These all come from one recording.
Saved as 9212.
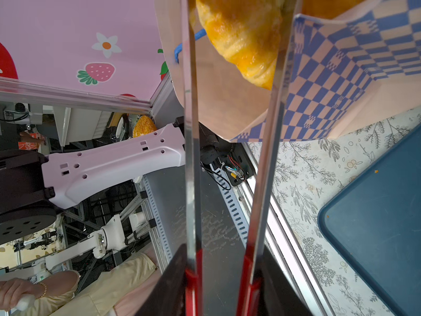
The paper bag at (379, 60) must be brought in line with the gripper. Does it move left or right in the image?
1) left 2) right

1

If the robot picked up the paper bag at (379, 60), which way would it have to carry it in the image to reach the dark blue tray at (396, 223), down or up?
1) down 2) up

1

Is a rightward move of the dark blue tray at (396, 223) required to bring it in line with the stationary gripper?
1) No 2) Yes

1

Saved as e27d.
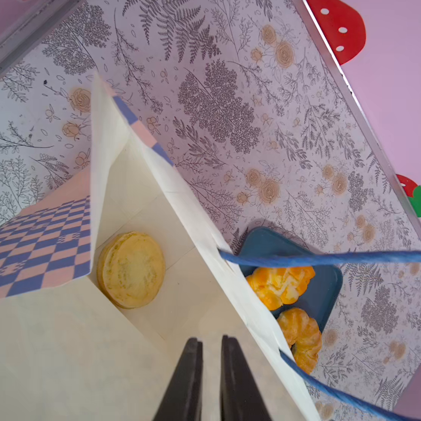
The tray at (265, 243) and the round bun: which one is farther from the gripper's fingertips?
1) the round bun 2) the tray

2

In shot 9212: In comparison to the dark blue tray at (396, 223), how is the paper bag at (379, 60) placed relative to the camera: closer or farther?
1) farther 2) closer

2

